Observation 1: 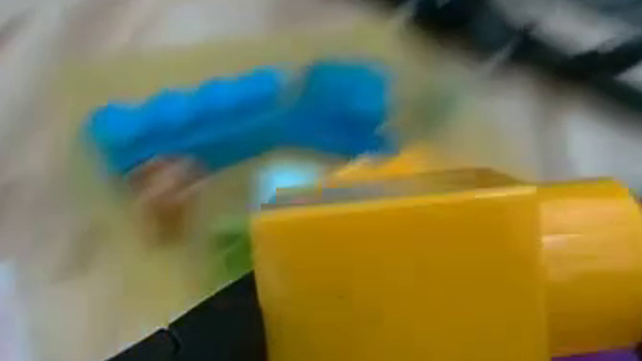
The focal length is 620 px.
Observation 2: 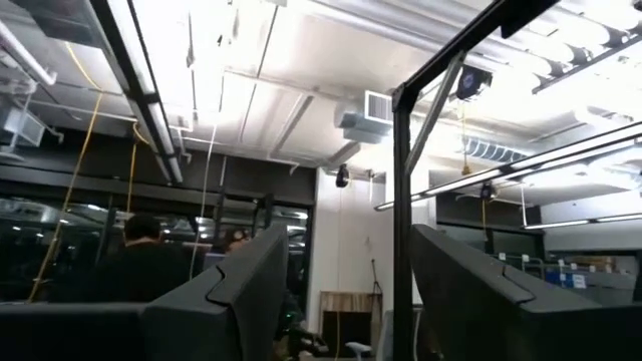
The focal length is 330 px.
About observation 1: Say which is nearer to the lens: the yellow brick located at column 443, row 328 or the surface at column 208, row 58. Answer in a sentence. The yellow brick located at column 443, row 328 sits closer.
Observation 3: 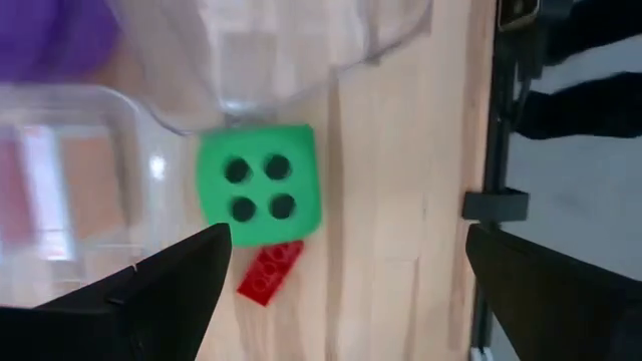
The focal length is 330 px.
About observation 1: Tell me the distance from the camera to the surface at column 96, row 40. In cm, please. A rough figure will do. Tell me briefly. Approximately 45 cm.
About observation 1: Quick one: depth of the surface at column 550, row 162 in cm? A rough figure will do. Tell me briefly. Somewhere near 55 cm.
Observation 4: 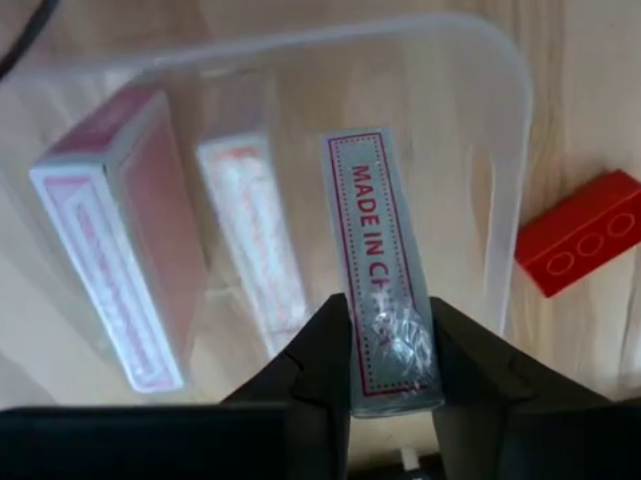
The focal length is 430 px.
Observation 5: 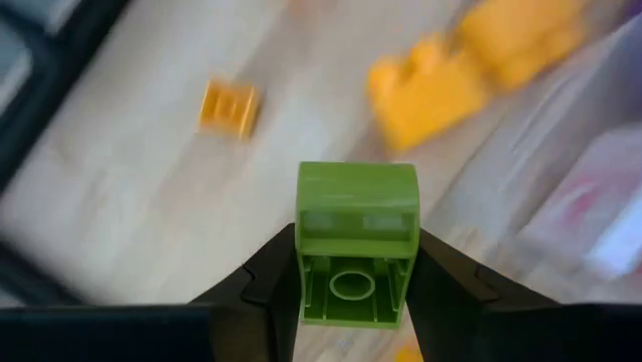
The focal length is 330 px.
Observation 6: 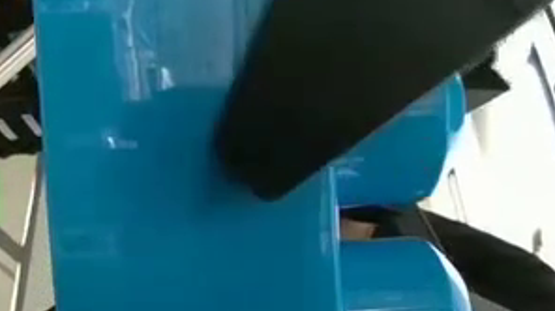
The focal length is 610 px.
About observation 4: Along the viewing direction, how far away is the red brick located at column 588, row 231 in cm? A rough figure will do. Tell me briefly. 20 cm.
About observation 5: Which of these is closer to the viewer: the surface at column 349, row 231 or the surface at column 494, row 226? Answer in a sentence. The nearer one is the surface at column 349, row 231.
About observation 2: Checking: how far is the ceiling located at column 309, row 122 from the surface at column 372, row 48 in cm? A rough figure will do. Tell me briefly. Somewhere around 148 cm.
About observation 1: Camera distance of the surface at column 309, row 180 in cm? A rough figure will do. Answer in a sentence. It's 41 cm away.
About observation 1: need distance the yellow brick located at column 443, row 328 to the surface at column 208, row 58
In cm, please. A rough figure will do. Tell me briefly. Best guess: 42 cm.
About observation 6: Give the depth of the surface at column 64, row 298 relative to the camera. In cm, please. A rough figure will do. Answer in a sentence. The depth is 8 cm.
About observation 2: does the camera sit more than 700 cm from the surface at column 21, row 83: Nope.
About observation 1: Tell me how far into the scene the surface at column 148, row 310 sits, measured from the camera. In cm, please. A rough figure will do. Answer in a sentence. It's 34 cm away.
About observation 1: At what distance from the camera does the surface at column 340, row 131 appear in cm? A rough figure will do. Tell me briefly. Looks like 46 cm.
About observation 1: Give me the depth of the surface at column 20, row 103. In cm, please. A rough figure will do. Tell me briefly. Maybe 40 cm.
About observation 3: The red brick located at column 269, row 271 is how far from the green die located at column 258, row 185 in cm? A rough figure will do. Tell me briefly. About 10 cm apart.
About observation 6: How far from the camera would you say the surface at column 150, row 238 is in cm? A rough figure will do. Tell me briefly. Maybe 8 cm.
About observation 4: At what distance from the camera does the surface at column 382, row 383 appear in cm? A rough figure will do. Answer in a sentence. Its depth is about 8 cm.
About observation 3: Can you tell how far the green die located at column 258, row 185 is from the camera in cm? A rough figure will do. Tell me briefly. Depth: 21 cm.
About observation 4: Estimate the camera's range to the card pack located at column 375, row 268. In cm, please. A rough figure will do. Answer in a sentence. The depth is 9 cm.
